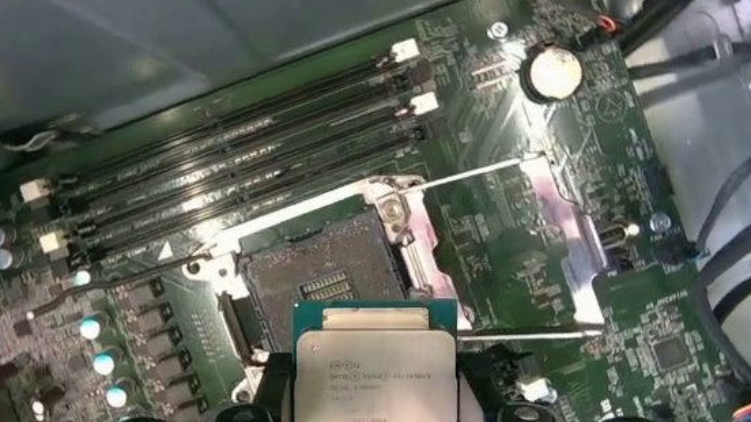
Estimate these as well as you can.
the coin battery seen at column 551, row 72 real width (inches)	1.0
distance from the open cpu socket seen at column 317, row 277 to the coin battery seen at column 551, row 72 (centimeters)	12.2
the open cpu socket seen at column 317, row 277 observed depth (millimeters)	214
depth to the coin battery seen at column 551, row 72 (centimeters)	20.9
